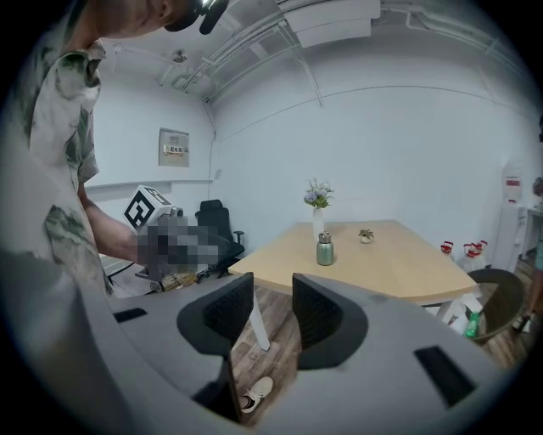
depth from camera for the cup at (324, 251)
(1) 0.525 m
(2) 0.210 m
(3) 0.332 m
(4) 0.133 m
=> (1)
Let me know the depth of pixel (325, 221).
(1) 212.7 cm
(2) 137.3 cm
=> (2)
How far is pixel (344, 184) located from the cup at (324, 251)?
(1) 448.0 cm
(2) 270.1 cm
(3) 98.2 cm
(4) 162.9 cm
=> (3)
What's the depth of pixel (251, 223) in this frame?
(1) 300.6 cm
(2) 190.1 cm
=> (2)
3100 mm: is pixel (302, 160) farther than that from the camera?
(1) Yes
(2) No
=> (2)
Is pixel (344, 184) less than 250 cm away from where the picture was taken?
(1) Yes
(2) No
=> (1)
